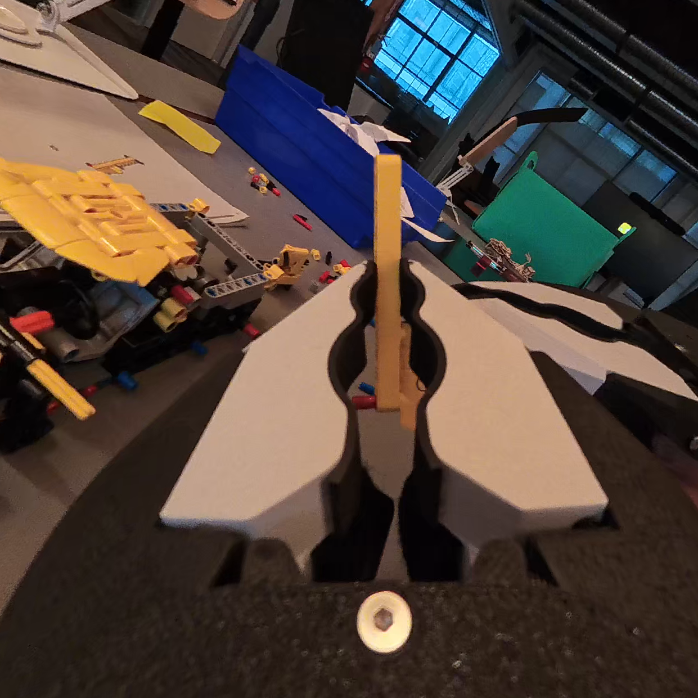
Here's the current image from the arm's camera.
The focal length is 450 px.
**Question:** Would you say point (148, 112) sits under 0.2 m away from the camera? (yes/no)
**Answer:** No.

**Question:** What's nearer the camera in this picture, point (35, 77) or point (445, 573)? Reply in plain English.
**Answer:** It looks like point (445, 573) is nearer.

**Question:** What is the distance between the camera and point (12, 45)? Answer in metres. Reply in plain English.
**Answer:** About 0.398 m from the camera.

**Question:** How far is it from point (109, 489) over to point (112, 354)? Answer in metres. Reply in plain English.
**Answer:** Just about 0.144 m.

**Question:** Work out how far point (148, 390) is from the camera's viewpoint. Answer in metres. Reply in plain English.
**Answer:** Estimated at 0.221 m.

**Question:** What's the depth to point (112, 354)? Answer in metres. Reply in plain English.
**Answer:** The depth is 0.203 m.

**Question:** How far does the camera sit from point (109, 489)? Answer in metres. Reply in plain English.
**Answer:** Roughly 0.074 m from the viewpoint.

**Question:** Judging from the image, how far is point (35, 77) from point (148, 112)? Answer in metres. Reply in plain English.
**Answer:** Just about 0.108 m.

